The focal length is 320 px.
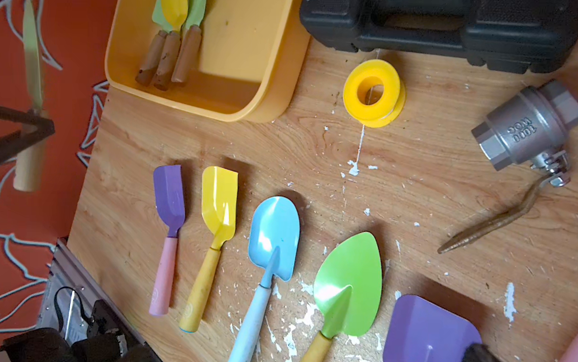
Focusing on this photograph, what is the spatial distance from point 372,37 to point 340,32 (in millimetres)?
32

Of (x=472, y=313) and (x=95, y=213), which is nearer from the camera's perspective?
(x=472, y=313)

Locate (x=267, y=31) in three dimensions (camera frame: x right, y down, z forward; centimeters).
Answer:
(-2.7, -18.5, 43.1)

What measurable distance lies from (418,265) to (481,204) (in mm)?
76

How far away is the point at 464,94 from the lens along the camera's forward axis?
0.940 ft

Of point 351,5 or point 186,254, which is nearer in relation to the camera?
point 351,5

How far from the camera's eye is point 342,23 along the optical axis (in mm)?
298

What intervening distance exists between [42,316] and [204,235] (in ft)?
1.759

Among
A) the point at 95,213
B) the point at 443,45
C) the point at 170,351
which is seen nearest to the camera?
the point at 443,45

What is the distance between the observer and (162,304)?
471mm

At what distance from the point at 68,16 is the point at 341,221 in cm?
63.9

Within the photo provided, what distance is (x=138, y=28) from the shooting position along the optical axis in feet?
1.825

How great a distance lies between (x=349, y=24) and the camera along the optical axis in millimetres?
295

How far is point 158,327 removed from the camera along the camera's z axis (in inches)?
19.92

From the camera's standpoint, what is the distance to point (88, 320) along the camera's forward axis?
58.5cm

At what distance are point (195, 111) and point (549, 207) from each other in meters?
0.364

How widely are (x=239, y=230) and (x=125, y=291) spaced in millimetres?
276

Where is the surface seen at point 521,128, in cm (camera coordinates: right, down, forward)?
(16.9, -3.5, 22.3)

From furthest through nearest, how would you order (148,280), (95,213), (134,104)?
1. (95,213)
2. (134,104)
3. (148,280)

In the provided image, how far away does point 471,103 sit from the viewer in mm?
283

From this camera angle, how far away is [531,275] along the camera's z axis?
24.5 cm

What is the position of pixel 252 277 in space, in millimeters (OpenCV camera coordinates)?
(-45, 113, 409)
